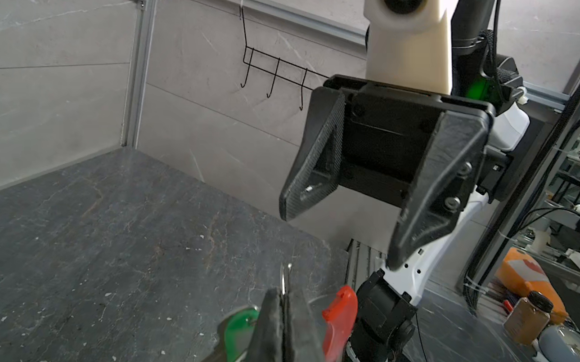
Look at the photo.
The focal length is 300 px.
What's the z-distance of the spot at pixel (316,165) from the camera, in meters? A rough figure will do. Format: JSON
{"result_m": 0.19}

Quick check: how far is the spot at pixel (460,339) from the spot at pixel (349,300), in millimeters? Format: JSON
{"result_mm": 693}

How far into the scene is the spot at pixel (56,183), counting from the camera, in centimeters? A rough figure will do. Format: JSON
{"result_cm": 67}

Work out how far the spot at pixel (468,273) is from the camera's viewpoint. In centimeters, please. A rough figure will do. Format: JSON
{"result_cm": 78}

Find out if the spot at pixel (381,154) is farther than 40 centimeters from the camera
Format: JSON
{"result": false}

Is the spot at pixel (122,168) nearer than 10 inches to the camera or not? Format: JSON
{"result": false}

